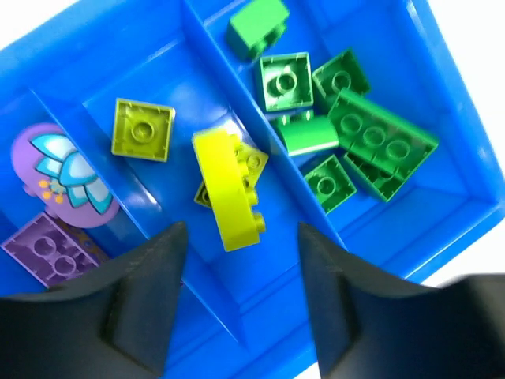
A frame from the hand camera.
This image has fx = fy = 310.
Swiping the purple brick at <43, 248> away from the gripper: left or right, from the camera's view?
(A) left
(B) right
A

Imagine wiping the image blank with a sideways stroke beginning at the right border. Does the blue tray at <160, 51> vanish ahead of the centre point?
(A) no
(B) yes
A

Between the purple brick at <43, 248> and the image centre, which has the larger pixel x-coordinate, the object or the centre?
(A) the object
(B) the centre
B

